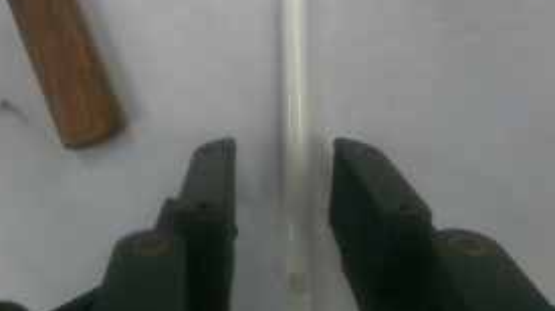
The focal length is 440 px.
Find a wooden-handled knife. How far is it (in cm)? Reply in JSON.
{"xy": [45, 9], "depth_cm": 10.5}
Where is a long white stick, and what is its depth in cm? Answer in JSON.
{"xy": [295, 67], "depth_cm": 11.3}
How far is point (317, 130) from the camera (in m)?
0.116
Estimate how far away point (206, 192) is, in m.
0.077
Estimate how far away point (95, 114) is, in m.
0.108
